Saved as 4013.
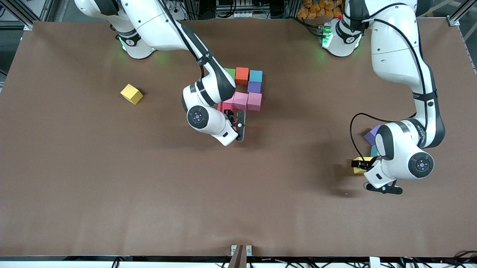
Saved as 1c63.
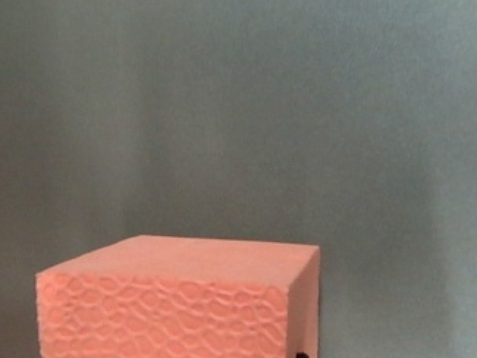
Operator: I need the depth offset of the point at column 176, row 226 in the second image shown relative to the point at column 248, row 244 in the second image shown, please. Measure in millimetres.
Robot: 30 mm
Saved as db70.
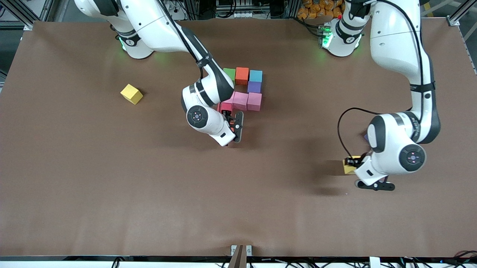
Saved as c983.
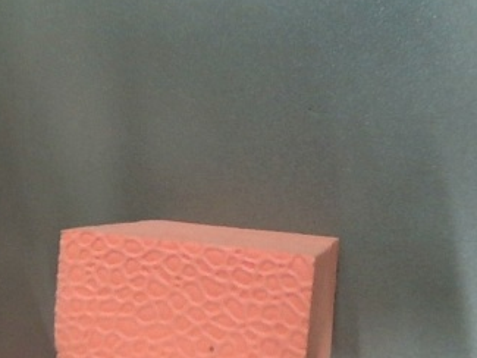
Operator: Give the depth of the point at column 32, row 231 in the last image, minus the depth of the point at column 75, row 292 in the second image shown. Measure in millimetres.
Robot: 78 mm
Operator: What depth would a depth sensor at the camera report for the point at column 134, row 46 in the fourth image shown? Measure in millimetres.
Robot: 197 mm
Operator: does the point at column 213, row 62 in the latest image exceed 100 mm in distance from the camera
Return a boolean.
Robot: true
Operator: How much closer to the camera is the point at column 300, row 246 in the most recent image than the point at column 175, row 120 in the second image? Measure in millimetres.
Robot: 77 mm
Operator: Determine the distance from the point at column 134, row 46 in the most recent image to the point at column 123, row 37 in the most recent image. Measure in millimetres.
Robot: 5 mm
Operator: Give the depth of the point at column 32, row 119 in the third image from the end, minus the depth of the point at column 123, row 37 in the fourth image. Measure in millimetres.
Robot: 30 mm
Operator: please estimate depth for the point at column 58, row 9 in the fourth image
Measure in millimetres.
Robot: 206 mm
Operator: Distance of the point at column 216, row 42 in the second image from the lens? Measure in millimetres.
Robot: 211 mm
